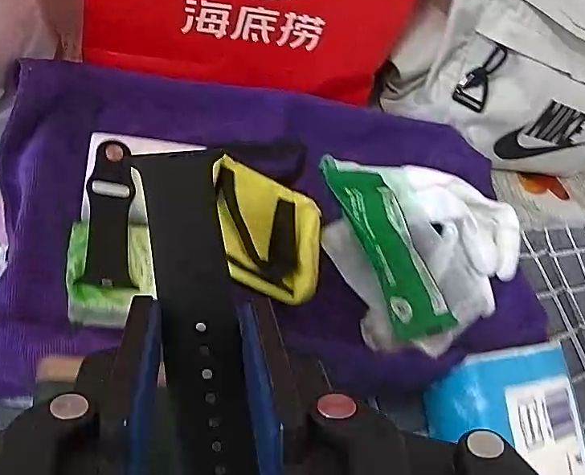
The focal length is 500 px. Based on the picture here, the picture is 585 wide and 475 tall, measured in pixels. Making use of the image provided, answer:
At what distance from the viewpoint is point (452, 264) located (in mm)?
334

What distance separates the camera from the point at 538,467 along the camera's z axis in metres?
0.230

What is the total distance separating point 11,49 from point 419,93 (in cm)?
32.9

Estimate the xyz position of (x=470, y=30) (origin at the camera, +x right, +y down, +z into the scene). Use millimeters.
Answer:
(156, -166, 369)

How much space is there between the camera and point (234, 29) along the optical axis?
30.9 cm

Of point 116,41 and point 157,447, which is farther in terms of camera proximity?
point 116,41

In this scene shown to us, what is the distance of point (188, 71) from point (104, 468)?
310 mm

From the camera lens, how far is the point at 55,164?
0.858 feet

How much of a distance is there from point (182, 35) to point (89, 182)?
0.123 m

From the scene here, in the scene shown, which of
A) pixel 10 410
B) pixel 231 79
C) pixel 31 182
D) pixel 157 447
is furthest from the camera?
pixel 231 79

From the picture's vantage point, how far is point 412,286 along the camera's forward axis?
309 mm

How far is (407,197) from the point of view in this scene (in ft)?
1.135

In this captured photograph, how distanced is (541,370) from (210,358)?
9.19 inches

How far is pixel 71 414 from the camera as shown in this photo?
6.9 centimetres

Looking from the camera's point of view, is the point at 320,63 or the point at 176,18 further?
the point at 320,63

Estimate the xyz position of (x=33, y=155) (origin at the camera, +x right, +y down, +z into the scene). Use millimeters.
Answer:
(-150, -46, 257)

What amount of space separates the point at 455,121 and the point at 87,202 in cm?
31.3

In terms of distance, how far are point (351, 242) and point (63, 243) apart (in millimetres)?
172

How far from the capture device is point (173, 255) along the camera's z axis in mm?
130

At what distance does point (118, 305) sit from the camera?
0.228m

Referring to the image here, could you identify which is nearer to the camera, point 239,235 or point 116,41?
point 239,235

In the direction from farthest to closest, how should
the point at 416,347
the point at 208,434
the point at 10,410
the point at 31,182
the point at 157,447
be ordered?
1. the point at 416,347
2. the point at 31,182
3. the point at 10,410
4. the point at 157,447
5. the point at 208,434

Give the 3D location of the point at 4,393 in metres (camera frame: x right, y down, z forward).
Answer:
(-0.136, 0.081, 0.204)
